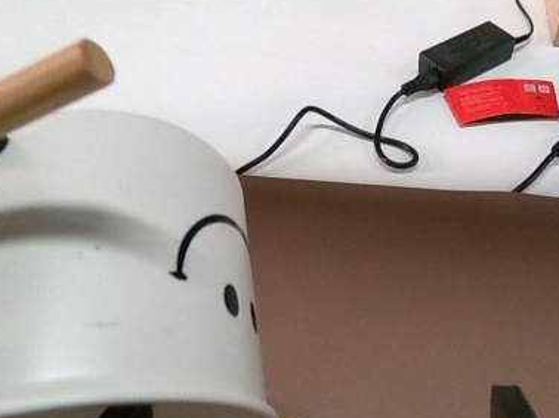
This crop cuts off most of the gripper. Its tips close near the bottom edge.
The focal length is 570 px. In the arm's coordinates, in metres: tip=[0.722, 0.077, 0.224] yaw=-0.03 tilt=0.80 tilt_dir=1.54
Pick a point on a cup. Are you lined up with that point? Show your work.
Cup: pixel (77, 284)
Going straight down, the gripper lands: below the image
Offset right in the image ≈ -0.052 m
Offset up in the image ≈ 0.007 m
Image right, in the arm's axes = (cos(yaw), sin(yaw)) = (cos(-0.03), sin(-0.03)) = (1.000, -0.030)
Image up, in the arm's axes = (-sin(yaw), cos(yaw)) = (0.030, 1.000)
Move = offset right × image right + offset up × image up = -0.052 × (1.000, -0.030) + 0.007 × (0.030, 1.000) = (-0.052, 0.009) m
Goal = tip + move = (0.722, 0.077) + (-0.052, 0.009) = (0.670, 0.086) m
Length of the move = √((-0.052)² + 0.009²) = 0.053 m
Lined up (within 0.02 m)? 0.053 ≥ 0.02, so no
